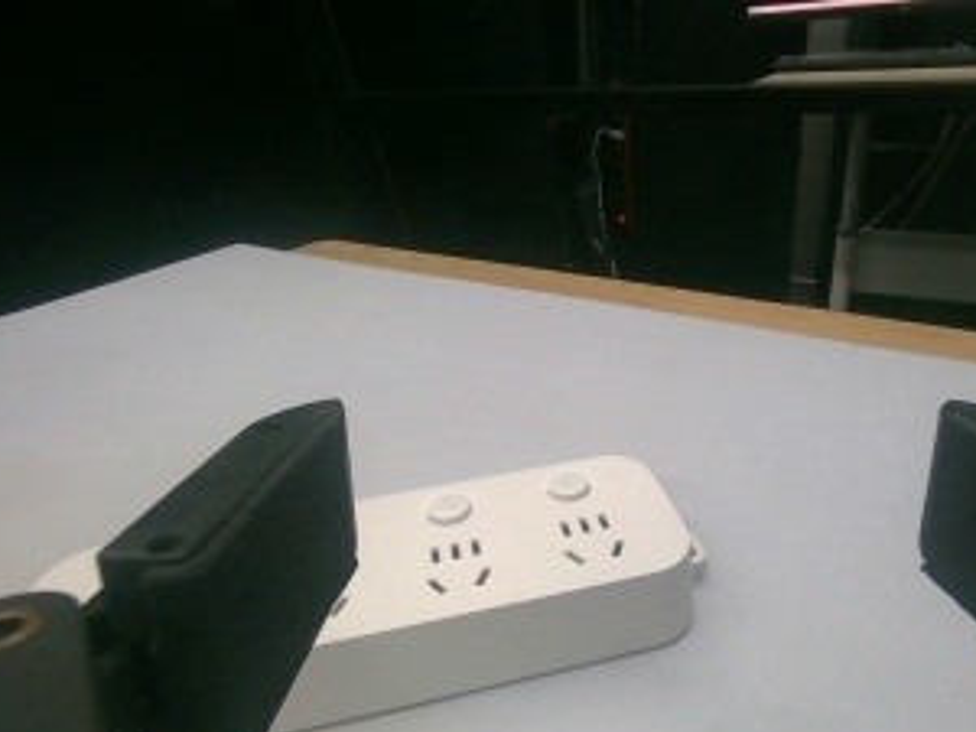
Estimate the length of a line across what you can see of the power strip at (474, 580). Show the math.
True span ~ 6.9 cm
Endpoints: (452, 486), (498, 682)
Span in the image = sqrt((498 - 452)**2 + (682 - 486)**2) = 201 px
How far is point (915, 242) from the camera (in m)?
1.64
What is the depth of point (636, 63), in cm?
207.0
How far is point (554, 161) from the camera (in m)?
1.83
